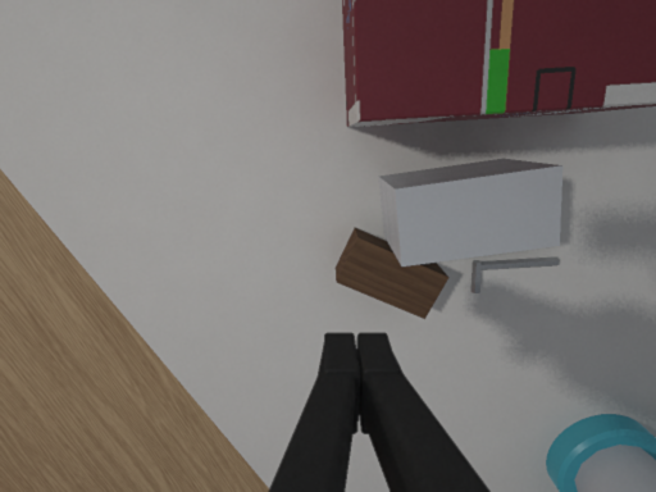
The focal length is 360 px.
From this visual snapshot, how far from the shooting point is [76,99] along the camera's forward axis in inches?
9.27

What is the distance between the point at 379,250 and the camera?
0.234m

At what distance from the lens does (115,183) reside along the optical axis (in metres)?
0.251

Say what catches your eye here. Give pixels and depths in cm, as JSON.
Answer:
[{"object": "box", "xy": [495, 58], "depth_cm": 14.6}, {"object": "block", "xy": [387, 276], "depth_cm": 23.9}, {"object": "hex key", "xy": [506, 265], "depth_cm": 26.2}]

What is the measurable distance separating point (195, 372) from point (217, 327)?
46 mm

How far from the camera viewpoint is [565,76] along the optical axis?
14.7 cm

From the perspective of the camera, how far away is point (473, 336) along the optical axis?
285mm

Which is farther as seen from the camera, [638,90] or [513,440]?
[513,440]

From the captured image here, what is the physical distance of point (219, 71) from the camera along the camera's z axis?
231 millimetres

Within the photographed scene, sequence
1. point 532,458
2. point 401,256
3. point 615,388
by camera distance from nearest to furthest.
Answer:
point 401,256 → point 615,388 → point 532,458

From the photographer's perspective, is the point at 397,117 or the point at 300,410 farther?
the point at 300,410

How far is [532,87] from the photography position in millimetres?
149

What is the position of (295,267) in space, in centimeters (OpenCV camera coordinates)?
(-2.4, 1.6, 26.9)

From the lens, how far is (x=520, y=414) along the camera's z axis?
306 millimetres

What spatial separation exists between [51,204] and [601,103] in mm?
324

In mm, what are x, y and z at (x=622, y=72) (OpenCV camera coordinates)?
(118, -70, 147)

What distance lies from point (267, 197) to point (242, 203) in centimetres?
1.8

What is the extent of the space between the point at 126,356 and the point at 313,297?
158 mm
